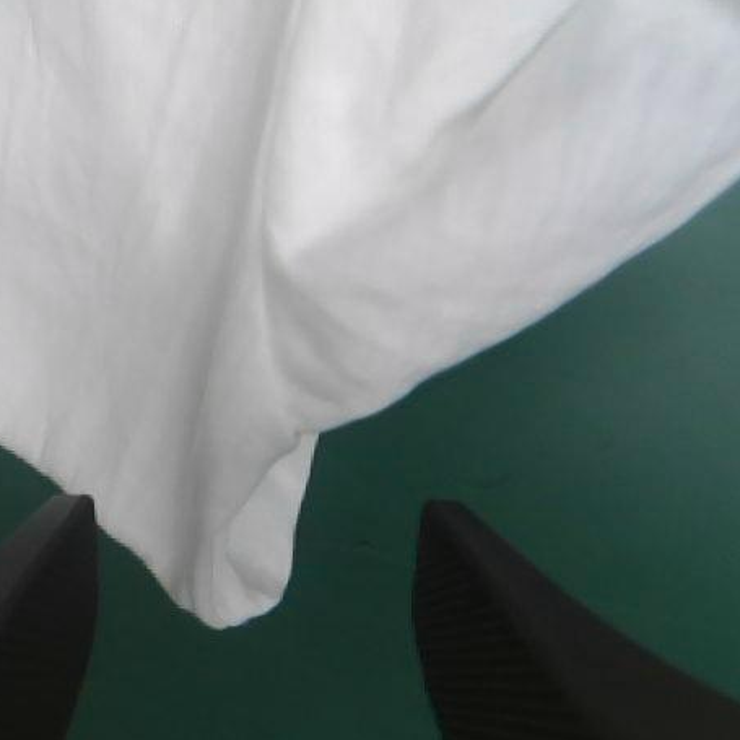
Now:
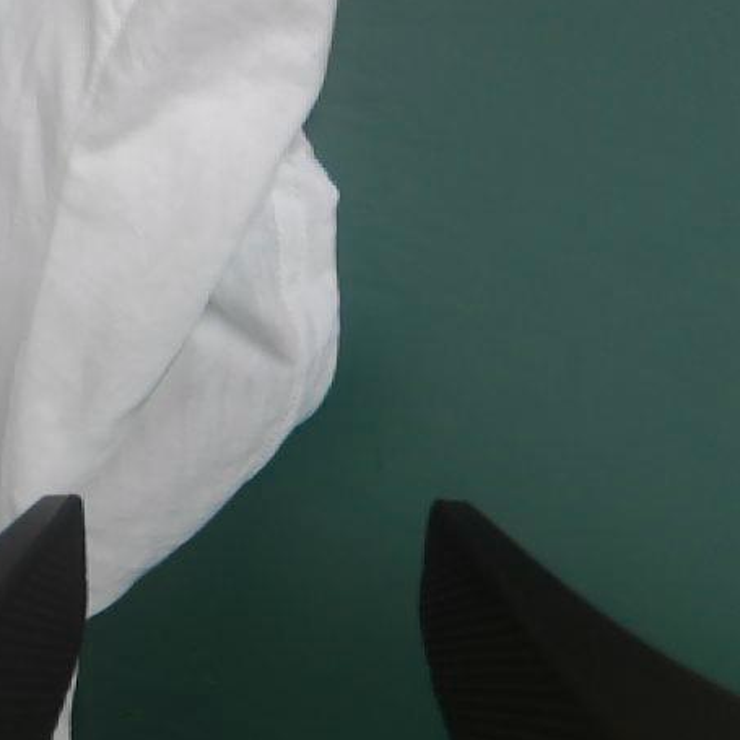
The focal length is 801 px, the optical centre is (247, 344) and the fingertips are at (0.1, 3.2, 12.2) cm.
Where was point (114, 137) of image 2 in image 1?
out of view
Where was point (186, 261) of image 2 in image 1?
out of view
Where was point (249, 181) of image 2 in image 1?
out of view
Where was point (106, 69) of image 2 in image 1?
out of view
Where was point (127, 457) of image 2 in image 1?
[460, 185]
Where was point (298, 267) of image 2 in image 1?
out of view
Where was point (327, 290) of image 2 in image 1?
out of view
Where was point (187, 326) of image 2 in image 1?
out of view
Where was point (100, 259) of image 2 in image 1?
out of view
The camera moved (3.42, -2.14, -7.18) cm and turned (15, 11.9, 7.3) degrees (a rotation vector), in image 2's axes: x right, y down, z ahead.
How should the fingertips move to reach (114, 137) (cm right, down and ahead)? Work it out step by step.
Match in image 1: out of view, so can't triangulate
Depth ≈ 20.2 cm
Right of the camera = (x − centre x) × depth / focal length = (114 − 247) × 20.2 / 801 = -3.4 cm
Down from the camera = (y − centre y) × depth / focal length = (137 − 344) × 20.2 / 801 = -5.2 cm
From the fingertips = (right, down, depth) − fingertips = (-3.4, -5.2, 20.2) − (0.1, 3.2, 12.2) = (-3.5, -8.4, 8.0) cm
Is that point where the fingertips would close? no
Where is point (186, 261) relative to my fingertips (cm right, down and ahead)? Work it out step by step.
Match in image 1: out of view, so can't triangulate
Depth ≈ 19.9 cm
Right of the camera = (x − centre x) × depth / focal length = (186 − 247) × 19.9 / 801 = -1.5 cm
Down from the camera = (y − centre y) × depth / focal length = (261 − 344) × 19.9 / 801 = -2.1 cm
From the fingertips = (right, down, depth) − fingertips = (-1.5, -2.1, 19.9) − (0.1, 3.2, 12.2) = (-1.6, -5.3, 7.7) cm
Is that point where the fingertips would close? no
